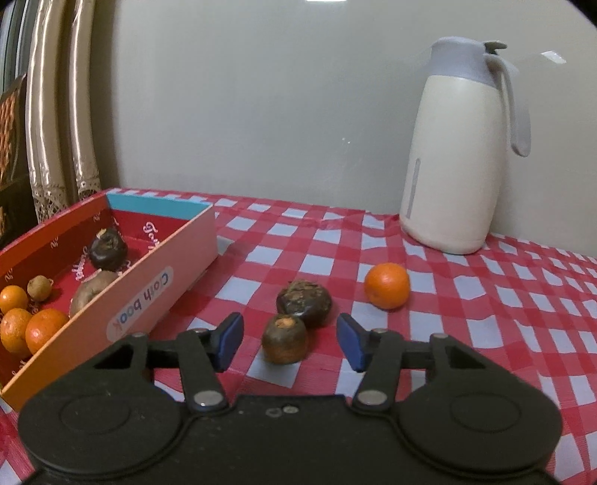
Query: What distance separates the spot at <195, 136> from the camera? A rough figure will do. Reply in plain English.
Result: The depth is 0.47 metres.
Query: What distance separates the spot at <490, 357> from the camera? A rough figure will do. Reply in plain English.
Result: The depth is 0.16 metres.
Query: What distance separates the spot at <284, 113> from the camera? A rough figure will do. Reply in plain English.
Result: The depth is 0.41 metres.
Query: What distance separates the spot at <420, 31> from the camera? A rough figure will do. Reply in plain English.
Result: The depth is 0.29 metres.
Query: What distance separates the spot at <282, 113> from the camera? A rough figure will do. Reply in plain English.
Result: The depth is 0.41 metres.
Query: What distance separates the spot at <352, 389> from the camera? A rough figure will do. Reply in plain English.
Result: The depth is 0.15 metres.
